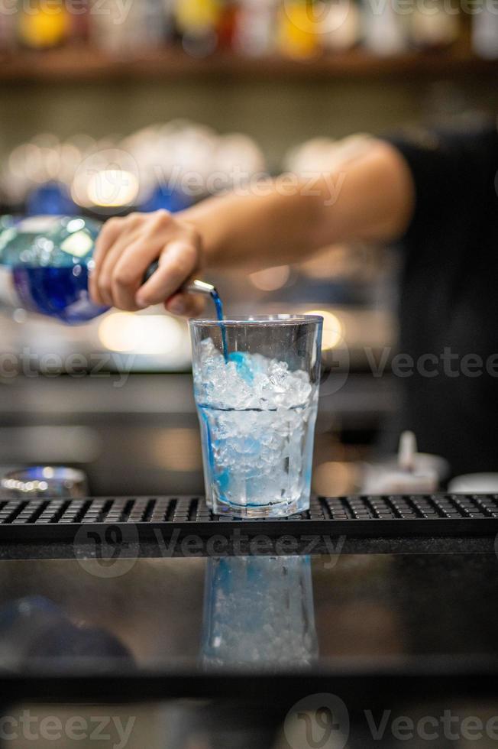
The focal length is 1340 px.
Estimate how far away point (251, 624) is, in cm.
73.5
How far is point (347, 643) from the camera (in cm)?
70.8
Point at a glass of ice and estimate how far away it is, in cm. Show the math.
Location: (257, 411)
Endpoints: (257, 318), (257, 517)
Size in pixels = 517 − 318 = 199 px
Actual size ≈ 13.4 cm
Distance from the camera = focal length × actual size / size in pixels = 1340 × 13.4 / 199 = 90.2 cm
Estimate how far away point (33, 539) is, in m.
0.874
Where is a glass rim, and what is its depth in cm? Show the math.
Location: (257, 320)
Endpoints: (189, 323), (321, 319)
Size in pixels = √((321 − 189)² + (323 − 319)²) = 132 px
Actual size ≈ 9.0 cm
Distance from the camera = focal length × actual size / size in pixels = 1340 × 9.0 / 132 = 91.4 cm
